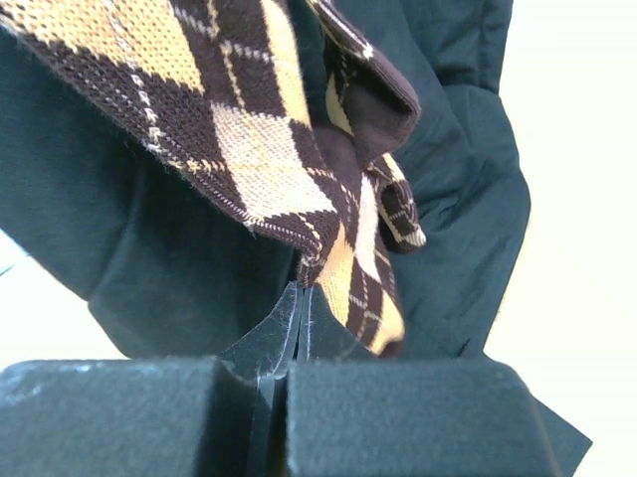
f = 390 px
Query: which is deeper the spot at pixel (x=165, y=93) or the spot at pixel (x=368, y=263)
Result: The spot at pixel (x=368, y=263) lies farther out.
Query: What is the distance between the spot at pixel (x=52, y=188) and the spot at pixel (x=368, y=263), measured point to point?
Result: My estimate is 11.3 centimeters.
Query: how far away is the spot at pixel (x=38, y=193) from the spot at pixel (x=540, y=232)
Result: Around 33.9 centimeters.
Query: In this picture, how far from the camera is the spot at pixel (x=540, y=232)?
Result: Somewhere near 32.3 centimeters.
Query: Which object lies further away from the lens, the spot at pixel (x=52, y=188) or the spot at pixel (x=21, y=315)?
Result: The spot at pixel (x=21, y=315) is further away.
